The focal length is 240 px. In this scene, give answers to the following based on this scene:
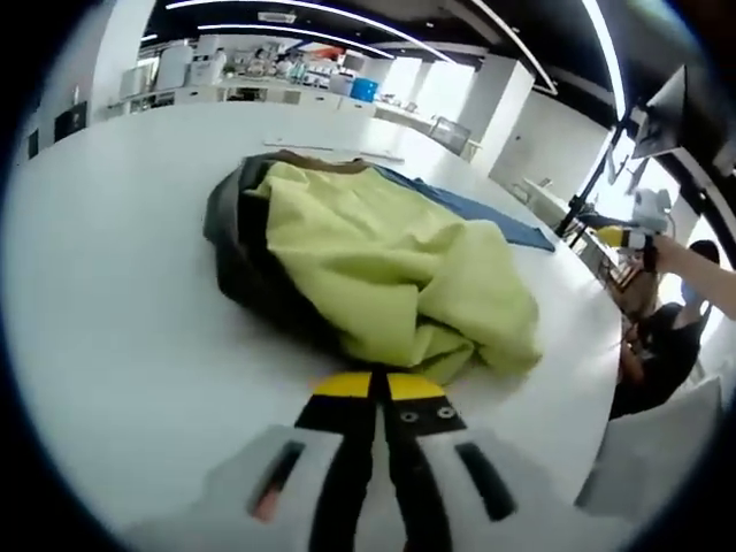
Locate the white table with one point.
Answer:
(104,288)

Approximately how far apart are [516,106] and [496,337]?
4.84 meters

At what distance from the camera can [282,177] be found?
234mm

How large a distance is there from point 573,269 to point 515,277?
45.1 cm

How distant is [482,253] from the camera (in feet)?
0.50

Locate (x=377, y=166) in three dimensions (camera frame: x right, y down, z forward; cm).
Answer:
(0.1, -17.1, 37.0)

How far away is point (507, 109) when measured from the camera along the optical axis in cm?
305.1

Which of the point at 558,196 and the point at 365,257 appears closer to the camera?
the point at 365,257

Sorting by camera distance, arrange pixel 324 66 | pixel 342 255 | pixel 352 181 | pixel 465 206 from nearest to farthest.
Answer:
1. pixel 342 255
2. pixel 352 181
3. pixel 465 206
4. pixel 324 66

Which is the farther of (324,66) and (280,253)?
(324,66)

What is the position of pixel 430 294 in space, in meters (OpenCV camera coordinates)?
(0.030, 0.013, 0.131)

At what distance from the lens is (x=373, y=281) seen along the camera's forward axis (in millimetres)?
132

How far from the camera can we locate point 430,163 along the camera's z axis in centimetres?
54.7

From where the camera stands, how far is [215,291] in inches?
5.23

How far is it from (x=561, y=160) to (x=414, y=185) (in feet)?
15.61

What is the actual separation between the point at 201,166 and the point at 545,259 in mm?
588

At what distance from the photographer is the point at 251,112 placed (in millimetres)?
513

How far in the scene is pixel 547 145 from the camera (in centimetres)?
328.0
